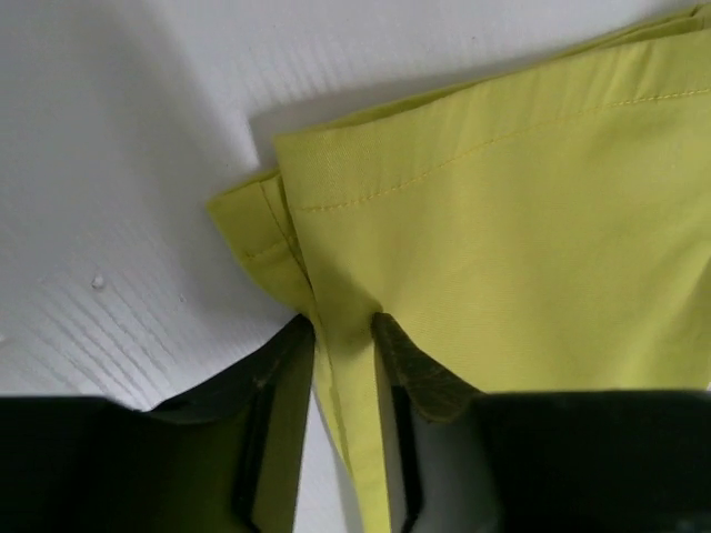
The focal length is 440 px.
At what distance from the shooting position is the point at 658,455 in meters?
0.031

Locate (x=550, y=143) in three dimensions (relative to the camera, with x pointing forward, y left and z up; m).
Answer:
(0.148, -0.066, 0.044)

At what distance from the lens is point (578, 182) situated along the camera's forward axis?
0.159 m

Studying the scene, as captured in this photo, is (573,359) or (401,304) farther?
(573,359)

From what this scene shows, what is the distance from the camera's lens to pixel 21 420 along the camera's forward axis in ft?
0.107

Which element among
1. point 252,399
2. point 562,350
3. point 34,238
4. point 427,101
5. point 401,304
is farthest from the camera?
point 562,350

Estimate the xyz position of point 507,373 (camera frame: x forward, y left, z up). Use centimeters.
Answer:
(18.5, -6.3, -4.3)

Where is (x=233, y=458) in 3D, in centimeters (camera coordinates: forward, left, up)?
(5.7, 1.6, -2.4)

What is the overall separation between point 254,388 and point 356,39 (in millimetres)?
92

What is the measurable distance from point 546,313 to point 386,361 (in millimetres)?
108

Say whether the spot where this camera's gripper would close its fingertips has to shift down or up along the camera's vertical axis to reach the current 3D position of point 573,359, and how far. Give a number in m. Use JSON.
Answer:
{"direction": "down", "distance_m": 0.023}

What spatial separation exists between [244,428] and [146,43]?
0.089m

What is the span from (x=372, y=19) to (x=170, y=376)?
123mm

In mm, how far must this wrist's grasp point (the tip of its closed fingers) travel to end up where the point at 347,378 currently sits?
22

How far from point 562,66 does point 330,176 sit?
0.272 ft

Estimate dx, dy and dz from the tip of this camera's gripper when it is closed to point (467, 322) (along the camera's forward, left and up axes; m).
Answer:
(0.017, -0.047, -0.003)

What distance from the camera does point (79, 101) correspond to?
3.87 inches

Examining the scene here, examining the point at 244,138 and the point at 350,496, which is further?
the point at 350,496

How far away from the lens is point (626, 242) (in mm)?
180

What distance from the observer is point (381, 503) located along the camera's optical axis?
0.653ft

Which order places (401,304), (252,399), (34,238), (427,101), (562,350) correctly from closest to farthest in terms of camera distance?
(252,399) → (34,238) → (427,101) → (401,304) → (562,350)

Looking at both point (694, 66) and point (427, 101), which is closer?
point (427, 101)

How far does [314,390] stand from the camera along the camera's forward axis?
16.1 cm

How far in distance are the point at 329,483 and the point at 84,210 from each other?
154mm

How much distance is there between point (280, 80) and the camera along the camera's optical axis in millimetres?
113

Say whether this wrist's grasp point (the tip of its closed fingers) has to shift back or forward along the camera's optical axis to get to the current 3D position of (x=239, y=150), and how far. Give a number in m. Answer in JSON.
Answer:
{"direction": "back", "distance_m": 0.033}

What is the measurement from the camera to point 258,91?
0.112 meters
